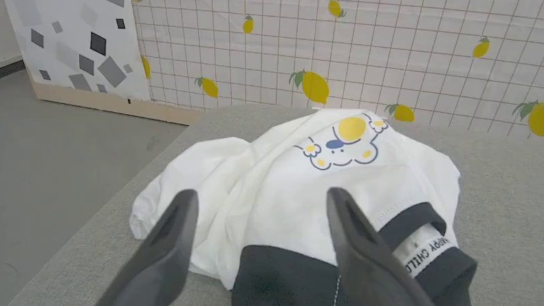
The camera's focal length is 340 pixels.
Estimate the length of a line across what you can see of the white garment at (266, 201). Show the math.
Physical size ≈ 28.8 cm
Edge pixels: (131, 229), (452, 163)
Apparent size = √((452 - 131)² + (229 - 163)²) = 328 px
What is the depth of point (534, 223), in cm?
28.7
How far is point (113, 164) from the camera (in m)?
1.08
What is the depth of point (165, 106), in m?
1.23
